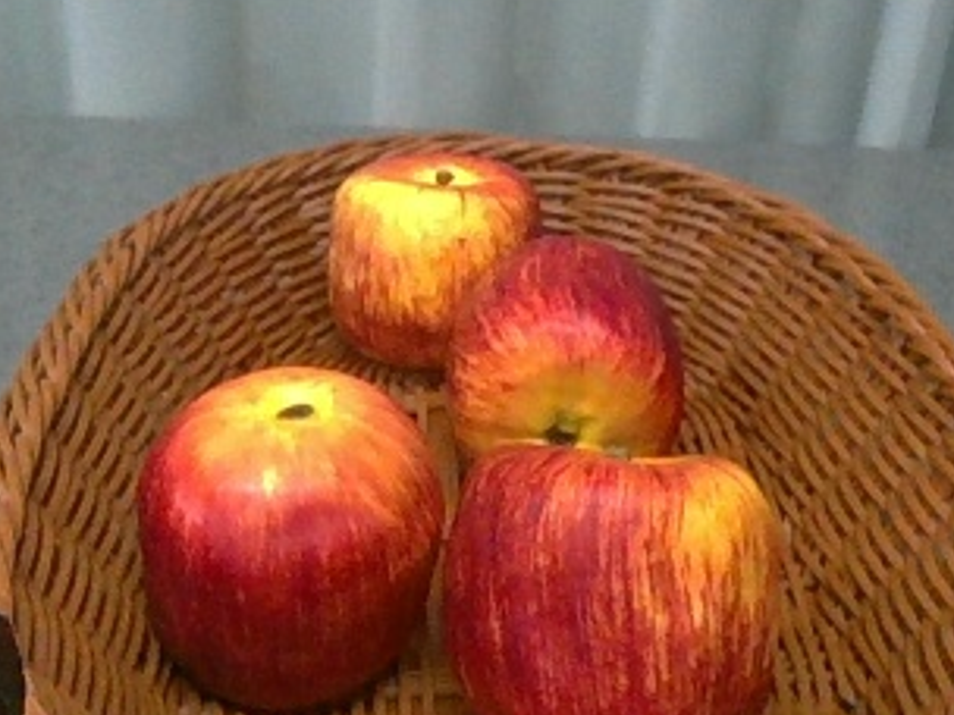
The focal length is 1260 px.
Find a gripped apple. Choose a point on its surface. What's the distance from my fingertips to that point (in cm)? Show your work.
Where the fingertips would meet: pixel (523, 634), depth ≈ 10.2 cm
Gripped apple: pixel (293, 484), depth ≈ 25.6 cm
Ahead = object depth − fingertip depth = 25.6 − 10.2 = 15.4 cm
Right of the fingertips ≈ -3.3 cm
Down from the fingertips ≈ 0.2 cm
Total distance = √(ahead² + right² + down²) = √(15.4² + (-3.3)² + 0.2²) = 15.8 cm
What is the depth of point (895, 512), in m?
0.309
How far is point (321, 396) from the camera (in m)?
0.276
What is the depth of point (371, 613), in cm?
26.2
